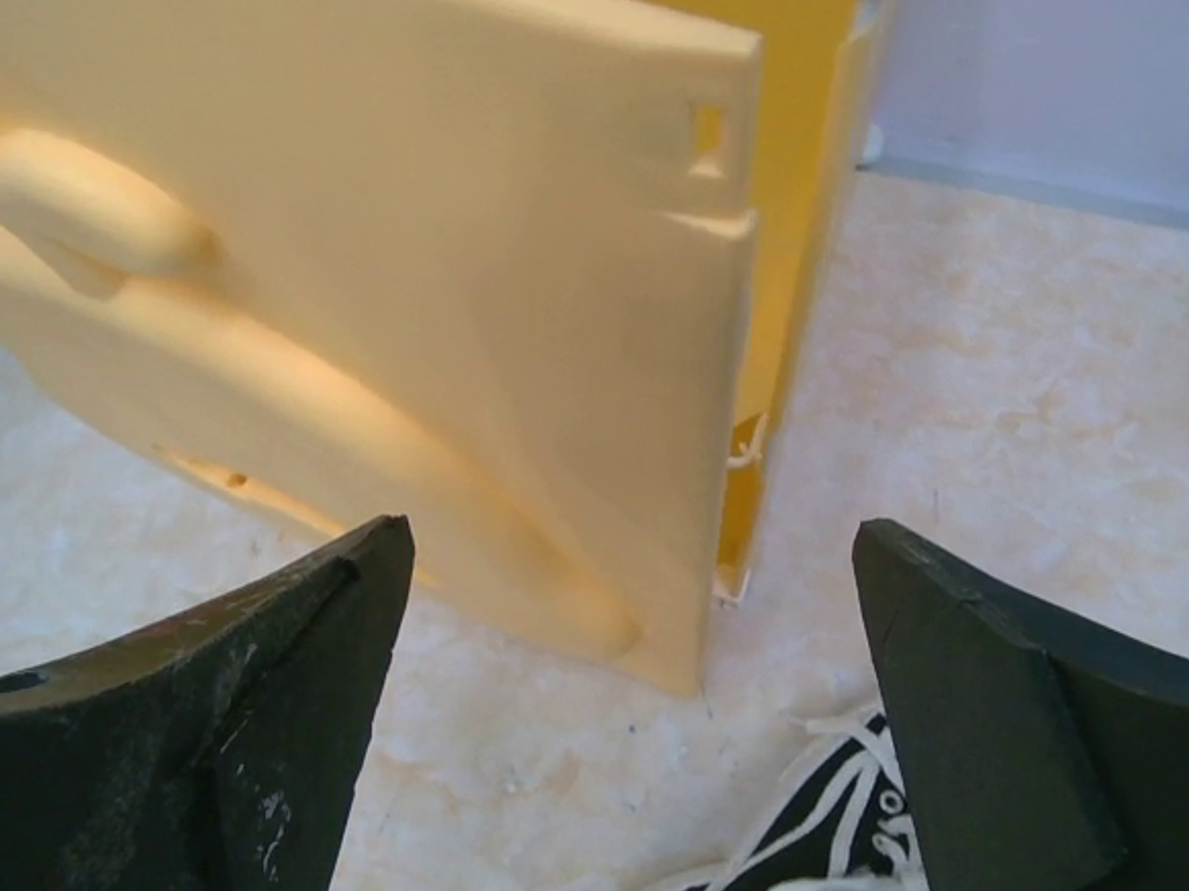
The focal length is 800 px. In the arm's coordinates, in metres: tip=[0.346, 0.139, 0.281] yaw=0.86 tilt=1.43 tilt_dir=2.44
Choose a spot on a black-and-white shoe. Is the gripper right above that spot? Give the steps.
Black-and-white shoe: pixel (832, 849)
Going straight down, the gripper lands at: (656, 776)
Error right in the picture: about 0.062 m
Error up in the picture: about -0.038 m
Picture right, in the arm's axes = (cos(yaw), sin(yaw)) = (cos(0.86), sin(0.86)) = (0.652, 0.758)
Picture up, in the arm's axes = (-sin(yaw), cos(yaw)) = (-0.758, 0.652)
Move = error right * picture right + error up * picture up = 0.062 * (0.652, 0.758) + (-0.038) * (-0.758, 0.652) = (0.069, 0.022) m
Goal = tip + move = (0.346, 0.139) + (0.069, 0.022) = (0.415, 0.161) m
Distance to move = sqrt(0.069^2 + 0.022^2) = 0.072 m
Lined up (within 0.02 m)? 0.072 >= 0.02, so no
